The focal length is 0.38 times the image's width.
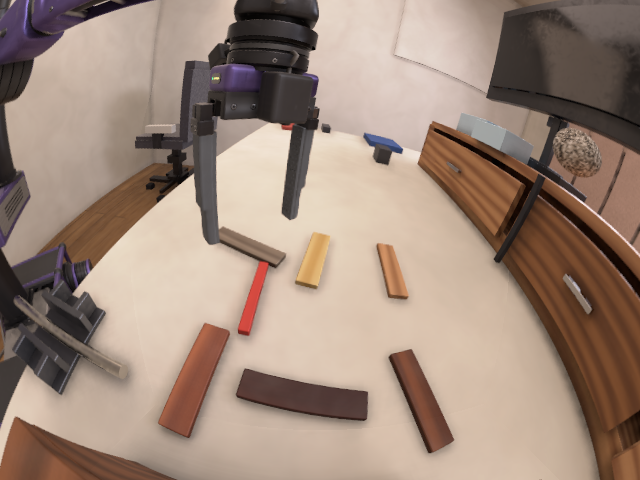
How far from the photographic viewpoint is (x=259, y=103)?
0.146 meters

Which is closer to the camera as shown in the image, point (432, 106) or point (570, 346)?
point (570, 346)

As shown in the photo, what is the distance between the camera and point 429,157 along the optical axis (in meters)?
1.028

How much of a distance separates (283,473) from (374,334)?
21.2cm

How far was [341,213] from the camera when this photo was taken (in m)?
0.572

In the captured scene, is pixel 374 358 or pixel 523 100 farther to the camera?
pixel 523 100

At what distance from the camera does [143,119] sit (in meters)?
2.039

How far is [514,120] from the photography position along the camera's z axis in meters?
2.006

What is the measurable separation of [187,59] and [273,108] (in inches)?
112.80

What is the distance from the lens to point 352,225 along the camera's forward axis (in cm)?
53.5

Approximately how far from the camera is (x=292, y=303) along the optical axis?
33.1cm

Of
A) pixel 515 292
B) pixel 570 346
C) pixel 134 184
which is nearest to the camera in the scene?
pixel 570 346

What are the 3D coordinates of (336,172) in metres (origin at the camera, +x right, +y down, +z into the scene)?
(0.057, -0.233, 0.811)

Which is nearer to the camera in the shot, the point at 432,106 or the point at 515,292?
the point at 515,292

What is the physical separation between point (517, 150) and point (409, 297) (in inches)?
23.82

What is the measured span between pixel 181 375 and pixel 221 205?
15.23 inches

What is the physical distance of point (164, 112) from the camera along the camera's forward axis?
7.053 ft

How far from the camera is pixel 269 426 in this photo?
0.189 m

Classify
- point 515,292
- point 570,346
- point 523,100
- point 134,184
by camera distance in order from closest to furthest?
point 570,346, point 515,292, point 523,100, point 134,184

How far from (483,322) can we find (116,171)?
299.0cm

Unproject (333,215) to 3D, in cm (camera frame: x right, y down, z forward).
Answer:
(3.1, -5.7, 55.7)

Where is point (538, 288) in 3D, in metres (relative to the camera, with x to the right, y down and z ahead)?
(0.487, 0.108, 0.377)

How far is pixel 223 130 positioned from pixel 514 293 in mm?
2762
